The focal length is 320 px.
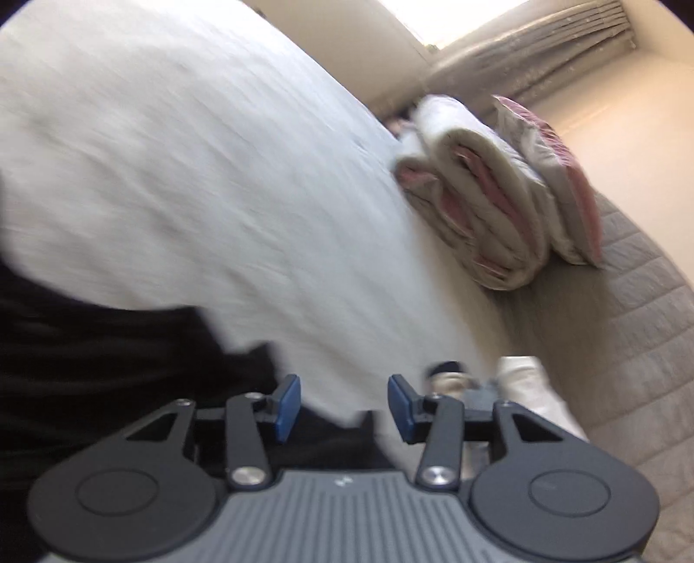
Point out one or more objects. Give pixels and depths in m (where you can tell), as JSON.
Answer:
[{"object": "white bed sheet", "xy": [195, 151], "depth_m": 0.248}, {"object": "black garment", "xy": [96, 355], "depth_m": 0.122}, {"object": "grey quilted cover", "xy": [629, 346]}]

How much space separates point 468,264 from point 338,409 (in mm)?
718

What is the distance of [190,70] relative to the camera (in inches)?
11.86

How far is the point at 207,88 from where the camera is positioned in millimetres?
312

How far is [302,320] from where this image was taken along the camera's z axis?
0.845ft

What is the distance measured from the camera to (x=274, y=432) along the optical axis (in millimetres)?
94

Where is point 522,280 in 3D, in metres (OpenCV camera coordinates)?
(0.524, -0.072, 0.838)

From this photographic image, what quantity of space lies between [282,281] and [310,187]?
17.5cm

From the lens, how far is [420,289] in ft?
1.625

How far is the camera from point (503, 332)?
2.699ft

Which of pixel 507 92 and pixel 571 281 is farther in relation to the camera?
pixel 507 92

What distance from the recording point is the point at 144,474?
54mm

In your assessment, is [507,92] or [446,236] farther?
[507,92]

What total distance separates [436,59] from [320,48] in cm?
76.6

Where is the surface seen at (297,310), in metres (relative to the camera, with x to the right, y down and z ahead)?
(-0.036, 0.004, 0.260)

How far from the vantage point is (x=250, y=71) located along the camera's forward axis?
44.0cm

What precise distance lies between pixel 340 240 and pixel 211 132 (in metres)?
0.191

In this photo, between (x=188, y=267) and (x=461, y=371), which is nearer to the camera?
(x=188, y=267)
